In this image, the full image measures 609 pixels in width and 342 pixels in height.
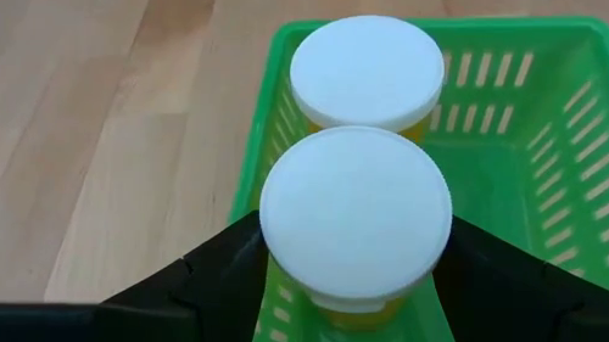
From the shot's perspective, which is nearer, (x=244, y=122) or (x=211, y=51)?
(x=244, y=122)

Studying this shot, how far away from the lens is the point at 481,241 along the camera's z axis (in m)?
0.082

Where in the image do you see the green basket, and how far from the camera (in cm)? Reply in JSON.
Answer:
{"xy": [542, 121], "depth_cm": 15.6}

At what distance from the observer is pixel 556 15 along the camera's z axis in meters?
0.212

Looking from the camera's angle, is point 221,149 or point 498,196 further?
point 221,149

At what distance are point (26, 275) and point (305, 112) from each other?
0.147 m

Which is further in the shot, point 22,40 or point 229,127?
point 22,40

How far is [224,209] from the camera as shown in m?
0.175

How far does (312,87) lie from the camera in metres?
0.116

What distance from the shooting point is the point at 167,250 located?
0.552 ft

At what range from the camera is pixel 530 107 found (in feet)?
0.515

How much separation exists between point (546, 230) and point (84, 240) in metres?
0.193

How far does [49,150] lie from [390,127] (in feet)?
0.606

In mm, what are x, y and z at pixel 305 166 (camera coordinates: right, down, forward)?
(0, -1, 100)

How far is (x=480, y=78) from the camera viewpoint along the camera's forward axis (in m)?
0.153

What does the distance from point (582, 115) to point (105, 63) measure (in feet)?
0.796

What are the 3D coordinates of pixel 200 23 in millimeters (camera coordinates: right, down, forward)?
(-65, -92, 242)

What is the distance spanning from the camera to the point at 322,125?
0.376ft
